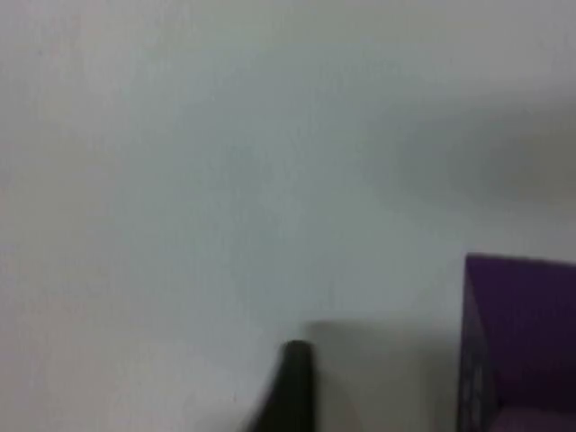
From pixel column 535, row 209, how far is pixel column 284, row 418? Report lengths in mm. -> 84 mm.
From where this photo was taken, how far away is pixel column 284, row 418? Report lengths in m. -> 0.082 m.
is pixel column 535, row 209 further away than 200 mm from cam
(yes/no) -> No.
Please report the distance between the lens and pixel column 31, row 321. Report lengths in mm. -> 134 mm.
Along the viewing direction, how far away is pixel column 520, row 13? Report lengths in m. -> 0.137 m.
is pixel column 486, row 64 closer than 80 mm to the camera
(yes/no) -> No.
